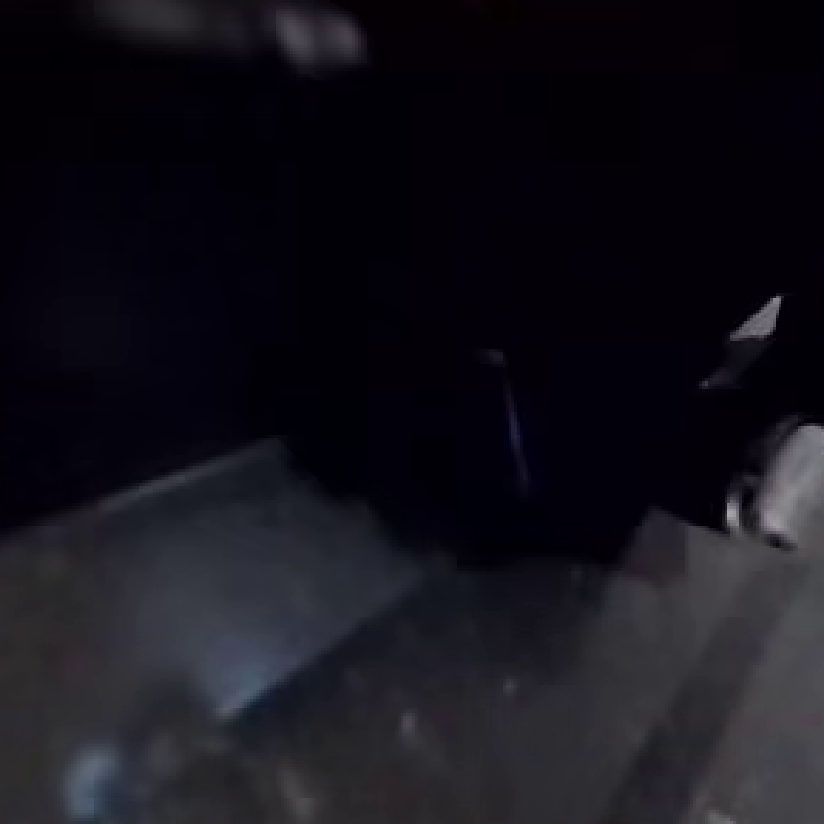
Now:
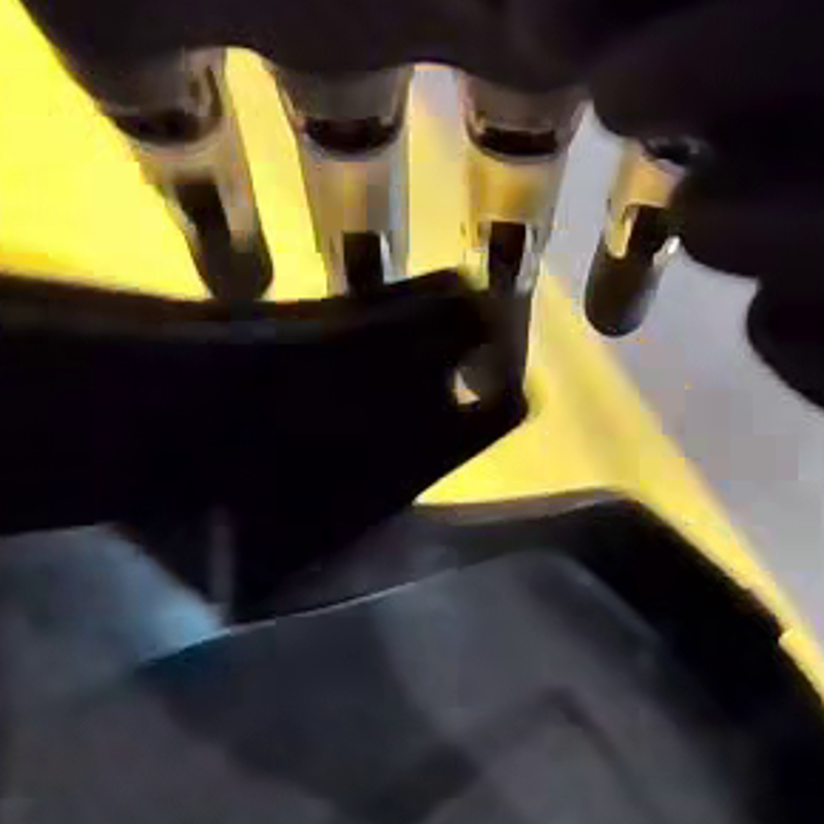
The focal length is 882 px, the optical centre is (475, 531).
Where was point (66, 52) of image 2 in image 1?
moved
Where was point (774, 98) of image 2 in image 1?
on the gripper
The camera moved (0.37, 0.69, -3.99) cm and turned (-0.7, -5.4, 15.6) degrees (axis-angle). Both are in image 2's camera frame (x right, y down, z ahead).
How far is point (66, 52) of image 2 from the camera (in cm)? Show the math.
Match in image 1: it moved, so can't triangulate
Depth: about 8.4 cm
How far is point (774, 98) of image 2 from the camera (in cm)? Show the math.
Match in image 1: it moves with the camera, so can't triangulate
Depth: about 5.2 cm
